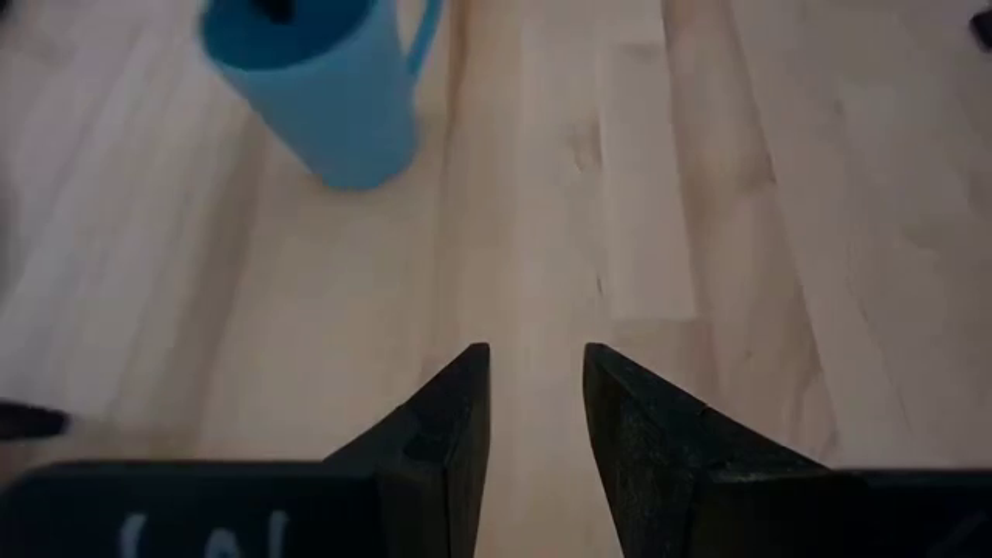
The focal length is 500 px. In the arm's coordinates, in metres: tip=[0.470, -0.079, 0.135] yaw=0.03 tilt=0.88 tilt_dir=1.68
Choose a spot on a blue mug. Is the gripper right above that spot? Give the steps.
Blue mug: pixel (335, 86)
Going straight down, the gripper lands at: (552, 473)
Gap right in the image ≈ -0.087 m
Gap up in the image ≈ 0.149 m
Image right, in the arm's axes = (cos(yaw), sin(yaw)) = (cos(0.03), sin(0.03)) = (1.000, 0.030)
Image up, in the arm's axes = (-sin(yaw), cos(yaw)) = (-0.030, 1.000)
Move = gap right × image right + gap up × image up = -0.087 × (1.000, 0.030) + 0.149 × (-0.030, 1.000) = (-0.091, 0.146) m
New position = tip + move = (0.470, -0.079) + (-0.091, 0.146) = (0.379, 0.067) m
Distance to move = √((-0.091)² + 0.146²) = 0.172 m
Lined up (within 0.02 m)? 0.172 ≥ 0.02, so no
